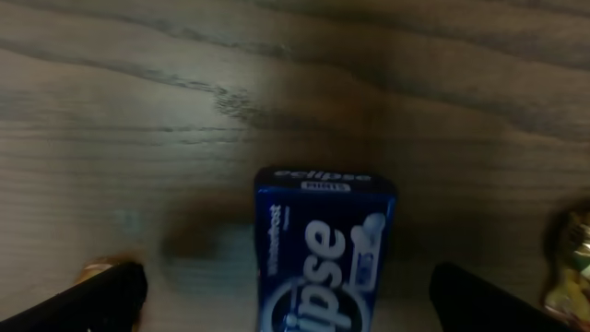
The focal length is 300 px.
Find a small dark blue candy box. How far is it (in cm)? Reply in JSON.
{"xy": [322, 249], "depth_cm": 8.2}
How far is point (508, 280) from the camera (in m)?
0.110
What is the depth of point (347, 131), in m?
0.100
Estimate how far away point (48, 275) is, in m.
0.117
